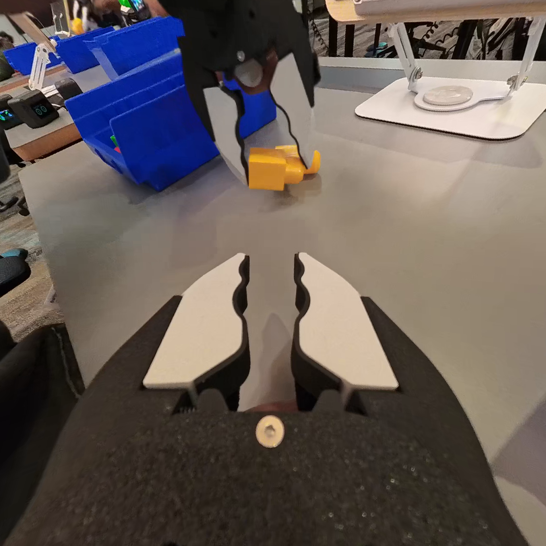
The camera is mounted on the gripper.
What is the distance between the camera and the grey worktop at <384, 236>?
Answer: around 222 millimeters
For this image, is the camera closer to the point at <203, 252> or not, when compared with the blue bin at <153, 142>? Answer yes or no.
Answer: yes
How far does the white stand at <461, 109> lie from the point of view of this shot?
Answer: around 325 millimeters
